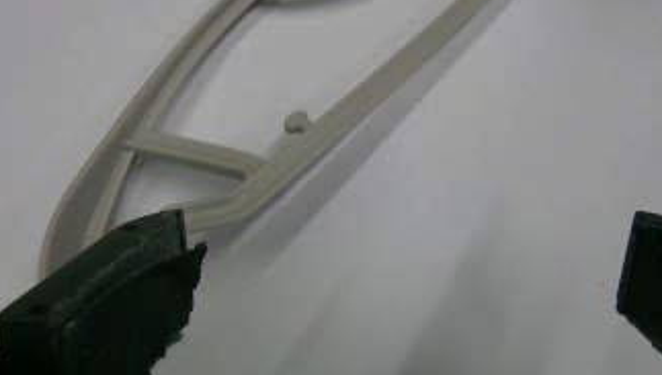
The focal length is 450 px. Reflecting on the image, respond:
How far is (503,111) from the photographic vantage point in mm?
197

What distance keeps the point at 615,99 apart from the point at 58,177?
0.243 meters

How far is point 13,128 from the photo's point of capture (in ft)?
0.617

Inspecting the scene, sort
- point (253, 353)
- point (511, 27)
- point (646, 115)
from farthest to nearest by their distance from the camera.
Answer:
point (511, 27) → point (646, 115) → point (253, 353)

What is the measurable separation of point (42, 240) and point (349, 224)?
107 millimetres

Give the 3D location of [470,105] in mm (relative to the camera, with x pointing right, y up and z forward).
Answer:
(63, 37, 198)

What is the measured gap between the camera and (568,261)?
0.157m

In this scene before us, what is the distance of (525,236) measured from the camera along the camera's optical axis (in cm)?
16.3

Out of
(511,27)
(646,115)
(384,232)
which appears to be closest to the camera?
(384,232)

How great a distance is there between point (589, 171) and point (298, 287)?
130 mm

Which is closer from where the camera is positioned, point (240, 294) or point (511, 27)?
point (240, 294)

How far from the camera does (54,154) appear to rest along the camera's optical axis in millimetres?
181

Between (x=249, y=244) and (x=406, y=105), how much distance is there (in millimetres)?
93

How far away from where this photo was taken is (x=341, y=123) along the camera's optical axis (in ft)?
0.626

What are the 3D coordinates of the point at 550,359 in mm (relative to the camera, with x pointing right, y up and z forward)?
(72, -57, 139)

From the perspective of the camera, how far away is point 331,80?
8.09 inches

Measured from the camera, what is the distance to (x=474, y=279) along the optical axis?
0.154 metres

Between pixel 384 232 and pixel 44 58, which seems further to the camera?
pixel 44 58

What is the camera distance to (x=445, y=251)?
159mm

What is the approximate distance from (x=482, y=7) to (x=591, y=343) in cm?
17.9

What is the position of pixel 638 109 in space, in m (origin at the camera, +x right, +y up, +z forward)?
(0.146, 0.037, 0.199)

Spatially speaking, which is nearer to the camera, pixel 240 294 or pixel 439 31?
pixel 240 294

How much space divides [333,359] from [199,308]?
0.047 m
